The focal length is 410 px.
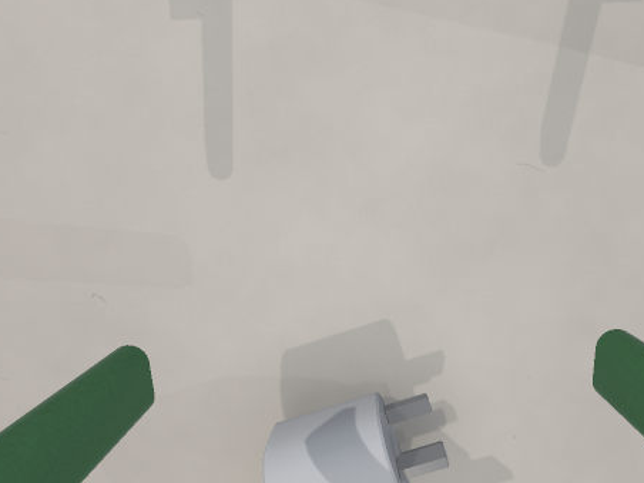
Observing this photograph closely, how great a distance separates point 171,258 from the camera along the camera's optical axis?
0.545 feet

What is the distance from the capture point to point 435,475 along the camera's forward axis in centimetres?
16.8

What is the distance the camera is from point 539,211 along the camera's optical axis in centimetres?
14.9

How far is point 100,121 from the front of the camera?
16.1 cm

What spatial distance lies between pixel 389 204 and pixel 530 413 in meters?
0.105

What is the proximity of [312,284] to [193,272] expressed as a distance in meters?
0.046

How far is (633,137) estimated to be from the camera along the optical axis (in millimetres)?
142

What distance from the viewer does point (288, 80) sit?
15.2 cm

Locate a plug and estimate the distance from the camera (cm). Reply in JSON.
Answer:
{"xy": [345, 473], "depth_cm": 13.0}

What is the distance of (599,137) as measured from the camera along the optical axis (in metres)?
0.143

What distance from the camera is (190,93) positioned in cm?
15.7

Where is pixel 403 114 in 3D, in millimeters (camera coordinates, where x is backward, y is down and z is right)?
(-150, -46, 30)

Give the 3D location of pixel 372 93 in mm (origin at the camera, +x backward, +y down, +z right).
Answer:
(-150, -53, 19)
